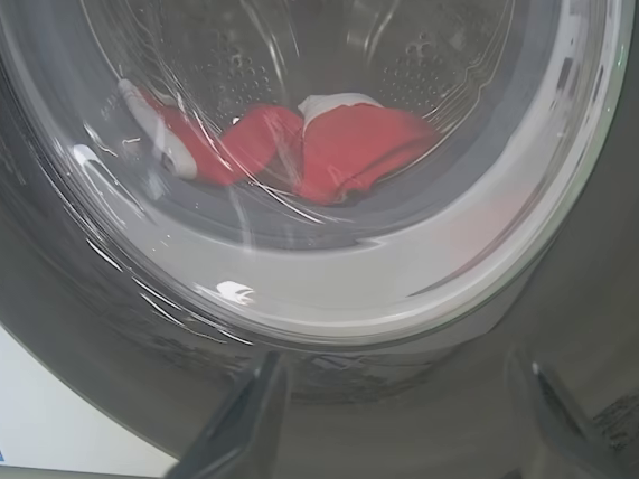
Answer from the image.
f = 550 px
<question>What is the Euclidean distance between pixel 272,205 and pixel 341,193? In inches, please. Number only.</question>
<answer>2.1</answer>
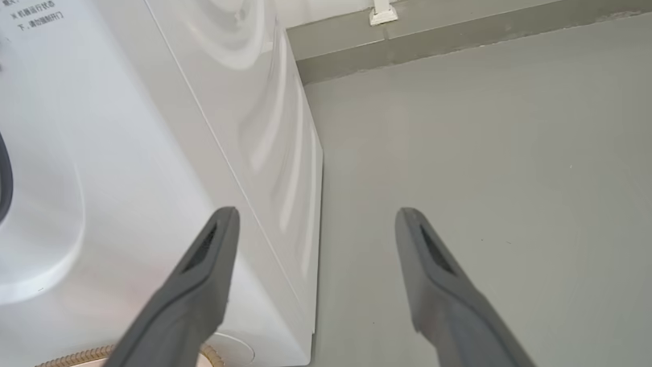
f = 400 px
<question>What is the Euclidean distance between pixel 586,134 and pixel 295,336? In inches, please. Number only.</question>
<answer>22.5</answer>
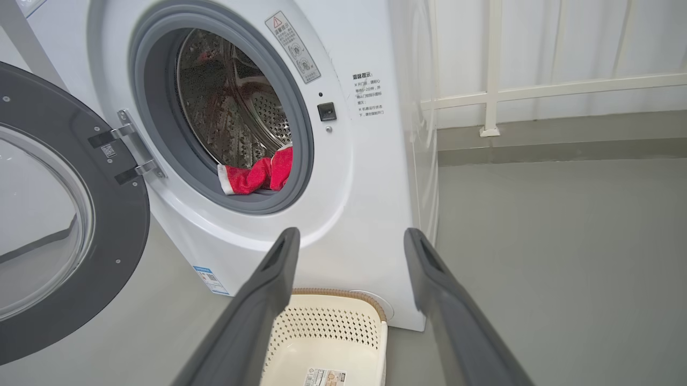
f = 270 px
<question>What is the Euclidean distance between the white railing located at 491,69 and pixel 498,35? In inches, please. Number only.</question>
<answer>4.3</answer>
